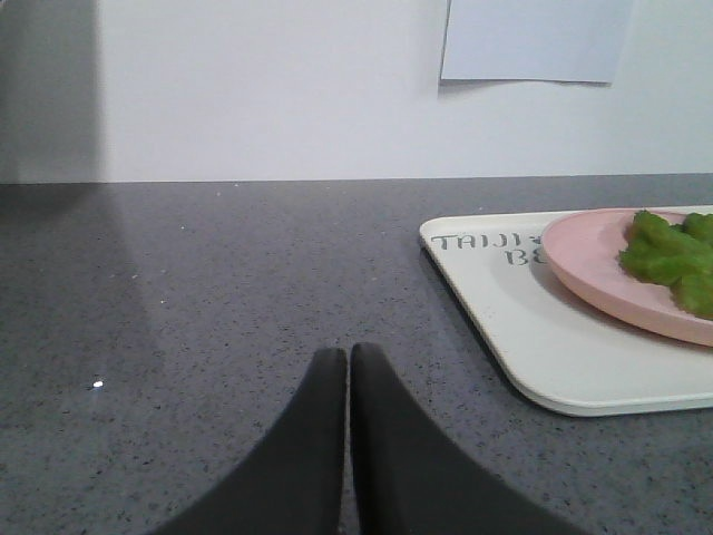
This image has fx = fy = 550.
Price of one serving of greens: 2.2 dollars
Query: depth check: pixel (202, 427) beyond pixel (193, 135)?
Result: No
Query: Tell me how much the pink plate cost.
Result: Can't tell from the photo.
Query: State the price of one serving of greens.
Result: One serving of greens costs 2.2 dollars.
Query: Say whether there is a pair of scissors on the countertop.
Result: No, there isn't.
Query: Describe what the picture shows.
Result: A pink plate holding leafy-looking green items sits on an off-white tray on a dark speckled countertop, with a dark gripper at the bottom edge.
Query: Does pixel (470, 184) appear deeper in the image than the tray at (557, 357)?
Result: Yes
